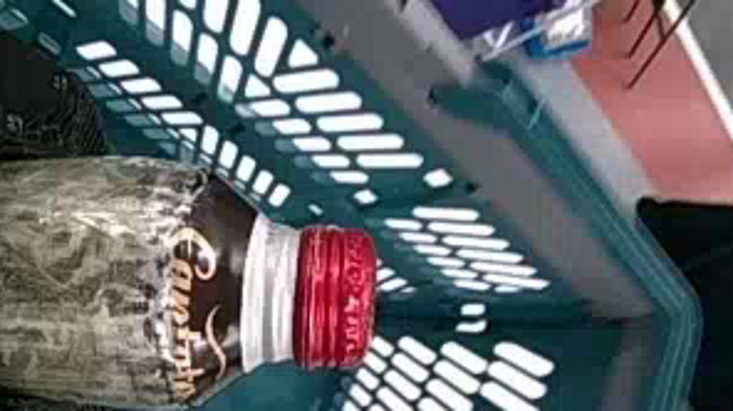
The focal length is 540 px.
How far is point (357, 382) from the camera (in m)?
0.41
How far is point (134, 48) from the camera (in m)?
0.26
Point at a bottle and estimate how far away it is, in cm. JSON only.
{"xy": [82, 281], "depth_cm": 12.7}
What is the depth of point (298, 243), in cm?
14.3
